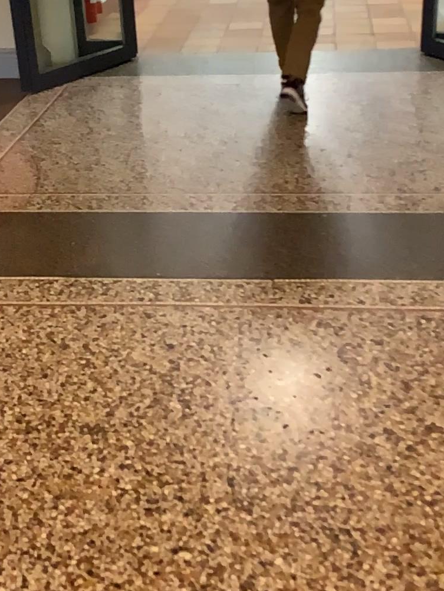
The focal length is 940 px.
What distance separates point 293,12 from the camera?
4.54 meters

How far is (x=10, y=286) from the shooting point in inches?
123

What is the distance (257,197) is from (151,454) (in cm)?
160

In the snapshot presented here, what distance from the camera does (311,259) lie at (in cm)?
321

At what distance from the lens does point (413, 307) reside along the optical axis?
2903 millimetres

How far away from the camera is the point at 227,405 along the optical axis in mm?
2493

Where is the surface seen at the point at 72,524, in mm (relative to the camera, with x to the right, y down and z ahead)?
(-330, 501, 2124)

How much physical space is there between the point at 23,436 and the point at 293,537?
0.75 m

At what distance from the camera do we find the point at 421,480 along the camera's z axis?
2.21 meters

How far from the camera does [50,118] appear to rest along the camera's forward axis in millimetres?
4683

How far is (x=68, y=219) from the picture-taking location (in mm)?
3573

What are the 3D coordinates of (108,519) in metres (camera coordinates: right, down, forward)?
(-0.25, 0.49, 2.13)

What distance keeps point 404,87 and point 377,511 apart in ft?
10.6

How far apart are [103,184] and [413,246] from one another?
1345 millimetres

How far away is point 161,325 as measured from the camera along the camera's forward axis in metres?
2.86

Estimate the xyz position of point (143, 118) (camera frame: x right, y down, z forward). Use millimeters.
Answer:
(-394, -886, 4617)
